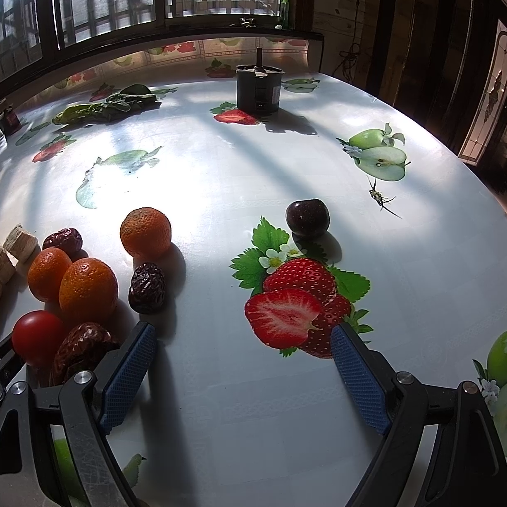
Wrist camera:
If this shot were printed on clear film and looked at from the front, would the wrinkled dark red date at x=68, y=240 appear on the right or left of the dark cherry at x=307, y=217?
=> left
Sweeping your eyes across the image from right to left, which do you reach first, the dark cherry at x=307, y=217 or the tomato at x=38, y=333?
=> the dark cherry
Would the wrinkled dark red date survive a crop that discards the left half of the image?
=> no
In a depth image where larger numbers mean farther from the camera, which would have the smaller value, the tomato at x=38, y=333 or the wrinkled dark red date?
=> the tomato
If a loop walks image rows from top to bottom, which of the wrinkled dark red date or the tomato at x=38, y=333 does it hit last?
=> the tomato
